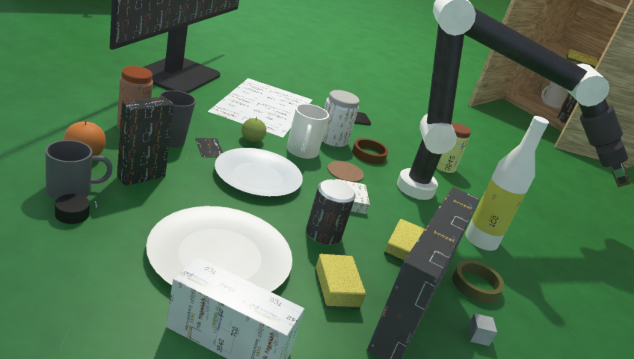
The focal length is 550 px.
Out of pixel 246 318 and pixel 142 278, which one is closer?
pixel 246 318

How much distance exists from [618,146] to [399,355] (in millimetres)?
750

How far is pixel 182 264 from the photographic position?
92.8cm

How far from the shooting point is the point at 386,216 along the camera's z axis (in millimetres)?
1217

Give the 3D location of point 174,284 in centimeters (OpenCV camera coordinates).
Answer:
(-19.8, 14.6, 76.9)

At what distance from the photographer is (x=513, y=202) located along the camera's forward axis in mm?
1135

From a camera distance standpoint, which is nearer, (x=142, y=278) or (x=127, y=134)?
(x=142, y=278)

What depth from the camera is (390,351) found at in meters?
0.847

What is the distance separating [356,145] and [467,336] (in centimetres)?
61.2

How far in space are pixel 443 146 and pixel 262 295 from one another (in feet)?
2.084

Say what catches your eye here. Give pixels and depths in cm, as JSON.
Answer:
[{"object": "sponge", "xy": [339, 282], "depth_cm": 93.3}, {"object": "mug", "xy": [71, 171], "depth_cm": 96.9}, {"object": "cube", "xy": [481, 329], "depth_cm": 92.9}, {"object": "can", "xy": [330, 212], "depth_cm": 103.1}]

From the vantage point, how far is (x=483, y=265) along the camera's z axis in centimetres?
110.5

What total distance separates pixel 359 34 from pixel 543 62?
1325 mm

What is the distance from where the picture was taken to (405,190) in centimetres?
131.2

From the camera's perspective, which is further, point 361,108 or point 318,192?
point 361,108

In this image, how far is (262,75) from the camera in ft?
5.704

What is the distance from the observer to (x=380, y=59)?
218.4 centimetres

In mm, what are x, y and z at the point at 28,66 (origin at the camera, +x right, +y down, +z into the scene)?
(-734, -287, 1408)
